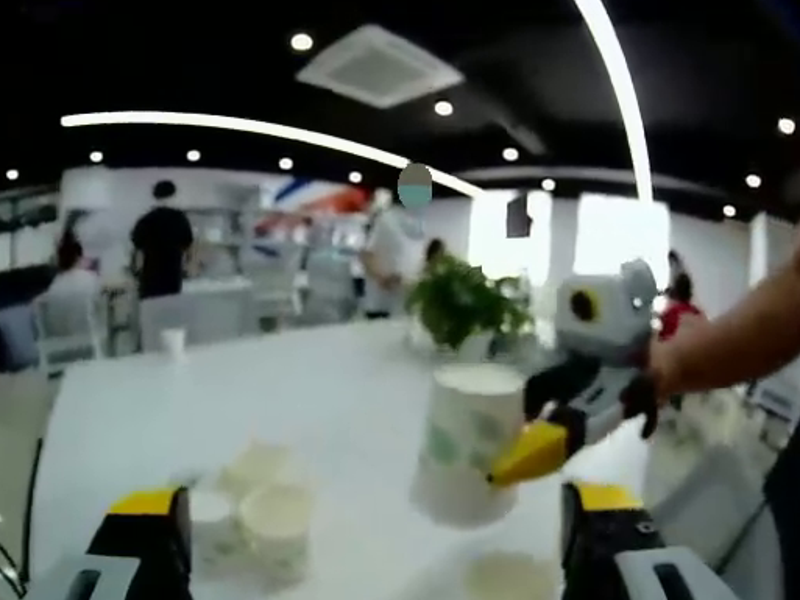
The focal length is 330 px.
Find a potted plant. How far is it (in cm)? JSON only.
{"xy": [454, 300], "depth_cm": 85.5}
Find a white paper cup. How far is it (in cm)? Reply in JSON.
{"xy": [510, 588], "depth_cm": 17.5}
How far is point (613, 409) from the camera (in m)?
0.159
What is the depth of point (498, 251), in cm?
551.2
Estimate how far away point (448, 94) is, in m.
2.583
